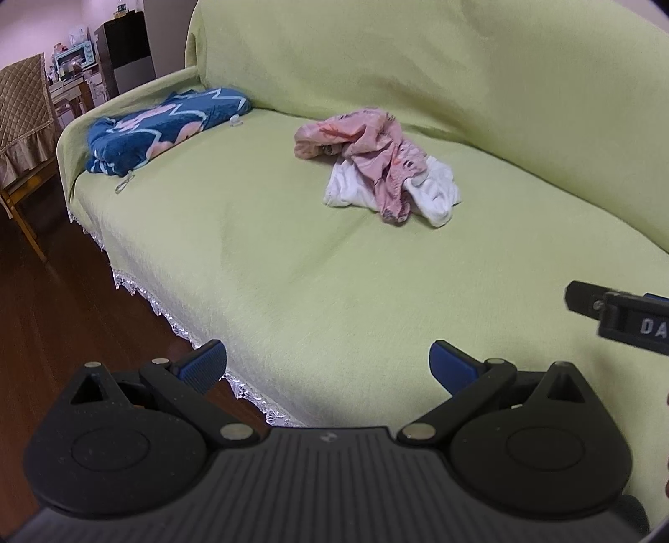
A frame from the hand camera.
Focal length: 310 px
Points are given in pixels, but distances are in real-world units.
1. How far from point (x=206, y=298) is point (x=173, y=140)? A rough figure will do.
54 centimetres
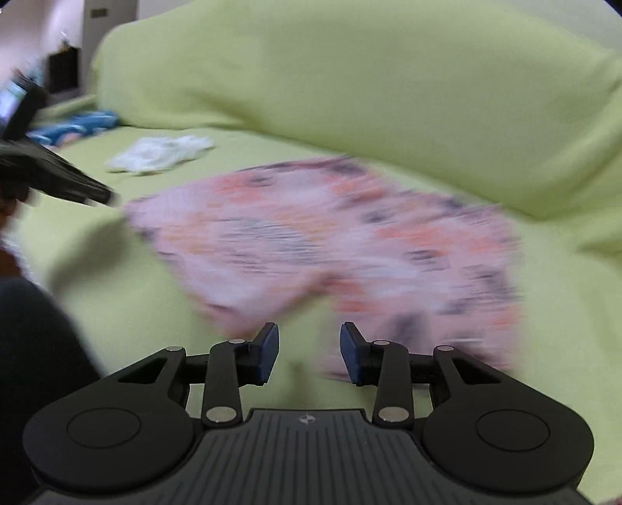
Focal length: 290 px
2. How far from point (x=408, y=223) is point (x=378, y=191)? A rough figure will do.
9 centimetres
